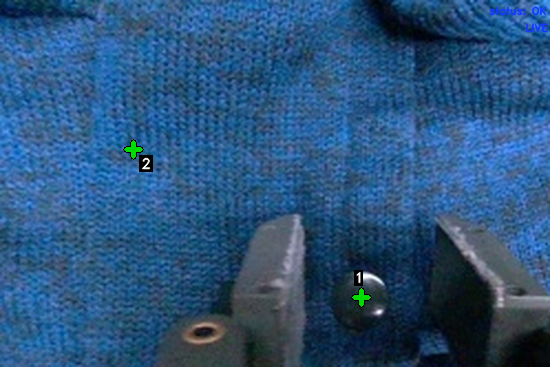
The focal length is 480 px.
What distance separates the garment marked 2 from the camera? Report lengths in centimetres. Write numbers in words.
Ten centimetres
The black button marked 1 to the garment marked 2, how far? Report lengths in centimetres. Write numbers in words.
Six centimetres
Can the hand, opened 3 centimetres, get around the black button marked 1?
Yep
